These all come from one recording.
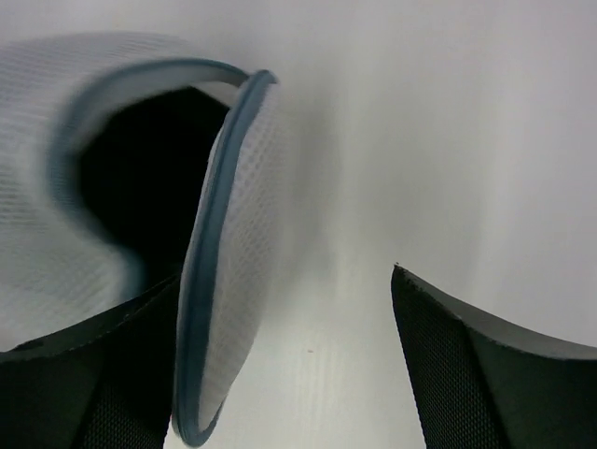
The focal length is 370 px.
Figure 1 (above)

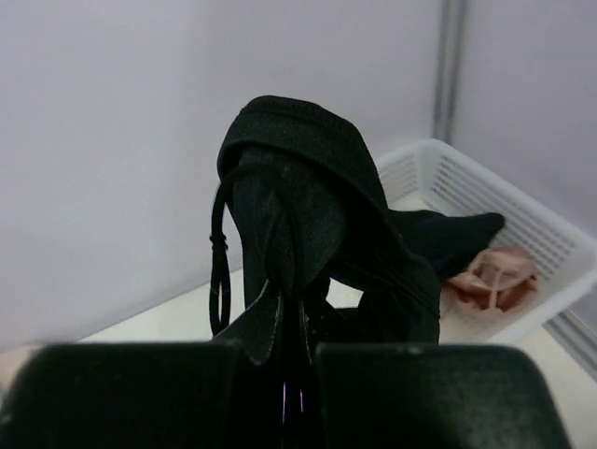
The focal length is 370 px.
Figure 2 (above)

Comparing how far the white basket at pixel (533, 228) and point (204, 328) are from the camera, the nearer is the white basket at pixel (533, 228).
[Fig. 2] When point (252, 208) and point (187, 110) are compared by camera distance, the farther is point (187, 110).
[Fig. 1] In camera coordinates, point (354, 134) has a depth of 0.252 m.
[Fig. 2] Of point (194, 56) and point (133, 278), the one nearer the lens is point (194, 56).
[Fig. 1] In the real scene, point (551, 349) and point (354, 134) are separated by 0.202 m, point to point.
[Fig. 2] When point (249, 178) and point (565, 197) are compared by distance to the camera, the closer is point (249, 178).
